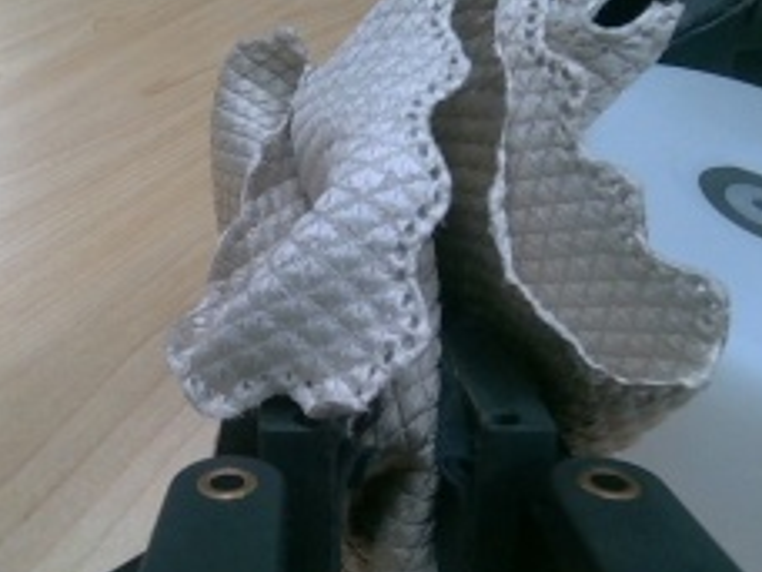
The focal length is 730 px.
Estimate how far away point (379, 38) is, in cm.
8.5
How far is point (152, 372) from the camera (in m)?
0.217
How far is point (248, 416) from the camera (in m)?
0.084
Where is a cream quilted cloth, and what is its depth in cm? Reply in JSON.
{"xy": [416, 192], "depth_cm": 7.2}
